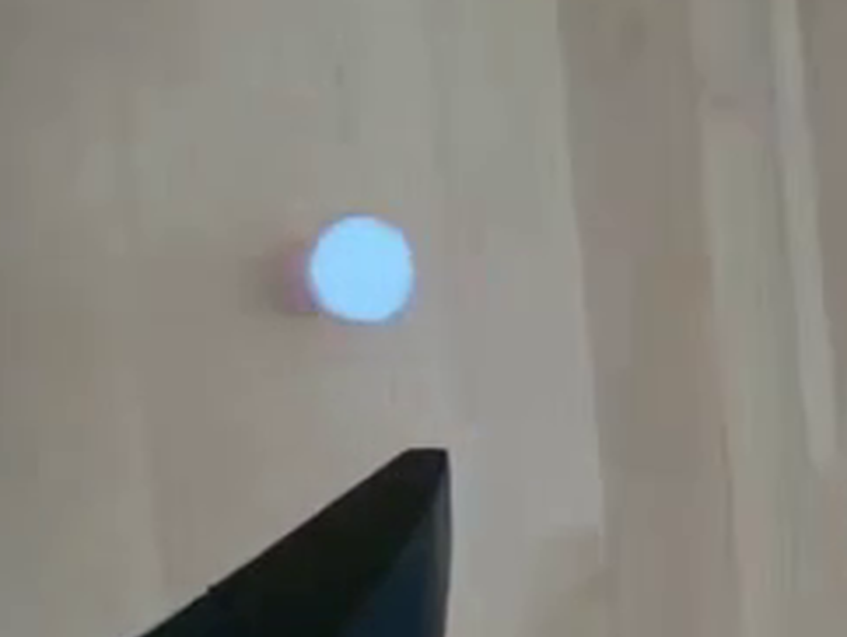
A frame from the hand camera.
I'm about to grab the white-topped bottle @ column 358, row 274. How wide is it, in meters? I'd estimate 0.028 m.
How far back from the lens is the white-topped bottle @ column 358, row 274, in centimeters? 28.3 cm.
